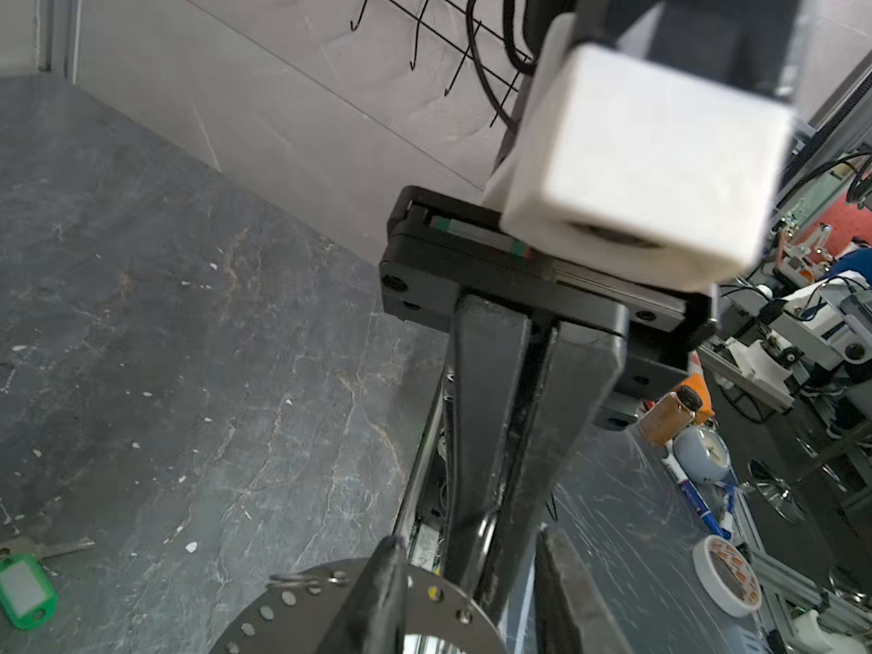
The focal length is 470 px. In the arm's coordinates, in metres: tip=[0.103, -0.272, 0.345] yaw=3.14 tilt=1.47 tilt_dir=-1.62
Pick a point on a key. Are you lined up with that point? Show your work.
Key: pixel (57, 549)
Going straight down, the gripper lands at: (468, 563)
Gap right in the picture ~ -0.155 m
Gap up in the picture ~ 0.133 m
Picture right, in the arm's axes = (cos(yaw), sin(yaw)) = (cos(3.14), sin(3.14)) = (-1.000, 0.002)
Picture up, in the arm's axes = (-sin(yaw), cos(yaw)) = (-0.002, -1.000)
Move = gap right * picture right + gap up * picture up = -0.155 * (-1.000, 0.002) + 0.133 * (-0.002, -1.000) = (0.155, -0.133) m
Goal = tip + move = (0.103, -0.272) + (0.155, -0.133) = (0.258, -0.405) m
Distance to move = sqrt(0.155**2 + (-0.133)**2) = 0.204 m
Lined up (within 0.02 m)? 0.204 >= 0.02, so no
